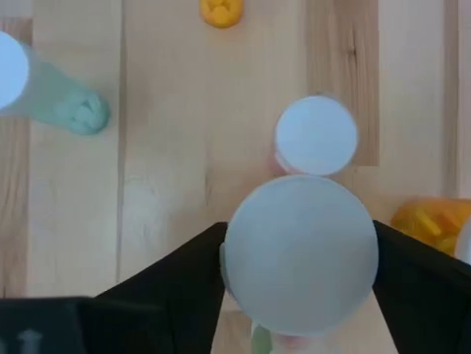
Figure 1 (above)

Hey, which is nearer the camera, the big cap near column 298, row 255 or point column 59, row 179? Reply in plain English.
The big cap near column 298, row 255 is nearer.
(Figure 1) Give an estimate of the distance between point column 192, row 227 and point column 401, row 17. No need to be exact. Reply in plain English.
About 6 inches apart.
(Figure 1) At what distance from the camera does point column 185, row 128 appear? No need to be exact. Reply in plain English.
I'd estimate 7 inches.
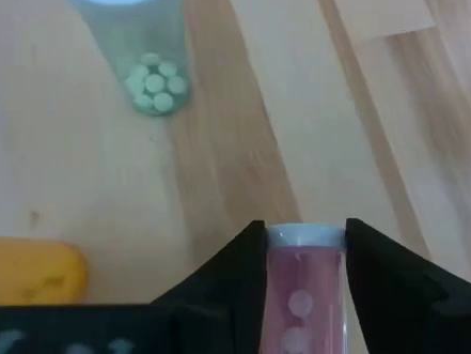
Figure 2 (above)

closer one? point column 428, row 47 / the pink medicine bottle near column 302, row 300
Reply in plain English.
Should be the pink medicine bottle near column 302, row 300.
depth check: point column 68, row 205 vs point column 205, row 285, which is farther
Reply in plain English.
Point column 68, row 205, by depth.
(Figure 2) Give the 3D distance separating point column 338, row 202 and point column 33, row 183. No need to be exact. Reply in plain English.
I'd say 4 inches.
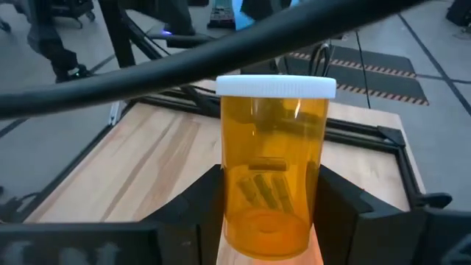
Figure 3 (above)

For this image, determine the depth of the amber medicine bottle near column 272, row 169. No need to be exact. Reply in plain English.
I'd say 3 inches.
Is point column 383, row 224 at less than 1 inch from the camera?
no
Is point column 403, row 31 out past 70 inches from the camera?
yes
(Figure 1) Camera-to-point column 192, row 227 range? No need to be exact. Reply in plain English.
Looks like 6 inches.
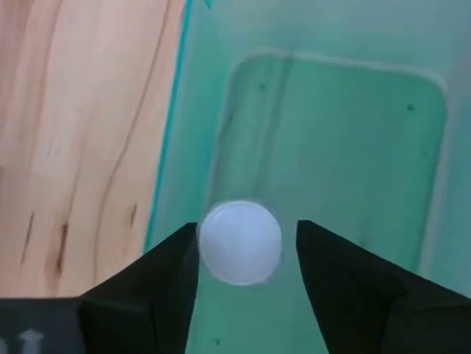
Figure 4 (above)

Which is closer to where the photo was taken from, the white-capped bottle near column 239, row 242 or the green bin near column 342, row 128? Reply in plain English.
The white-capped bottle sits closer.
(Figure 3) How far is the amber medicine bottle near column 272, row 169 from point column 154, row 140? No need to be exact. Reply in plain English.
approx 23 inches
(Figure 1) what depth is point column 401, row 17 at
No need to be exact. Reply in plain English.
Maybe 6 inches.
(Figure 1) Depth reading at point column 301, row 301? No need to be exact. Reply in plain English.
I'd say 3 inches.
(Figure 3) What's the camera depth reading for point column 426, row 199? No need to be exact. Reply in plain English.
It's roughly 19 inches from the lens.
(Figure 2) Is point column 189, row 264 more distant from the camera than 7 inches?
no
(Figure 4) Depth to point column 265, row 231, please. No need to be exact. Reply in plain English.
I'd say 4 inches.
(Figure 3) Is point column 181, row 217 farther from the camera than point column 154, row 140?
no
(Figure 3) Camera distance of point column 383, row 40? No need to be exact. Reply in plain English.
Maybe 140 inches.
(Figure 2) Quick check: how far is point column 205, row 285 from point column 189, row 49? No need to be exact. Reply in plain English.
It comes to 4 inches.
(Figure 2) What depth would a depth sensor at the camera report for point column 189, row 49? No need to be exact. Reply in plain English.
It's about 5 inches away.
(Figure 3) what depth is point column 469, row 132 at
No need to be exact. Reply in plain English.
84 inches or so.
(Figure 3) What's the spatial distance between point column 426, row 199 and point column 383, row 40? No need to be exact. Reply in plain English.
Straight line: 153 inches.
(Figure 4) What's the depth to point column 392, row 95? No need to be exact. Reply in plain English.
It's roughly 6 inches from the lens.
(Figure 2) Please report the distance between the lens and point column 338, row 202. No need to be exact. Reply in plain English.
Maybe 5 inches.
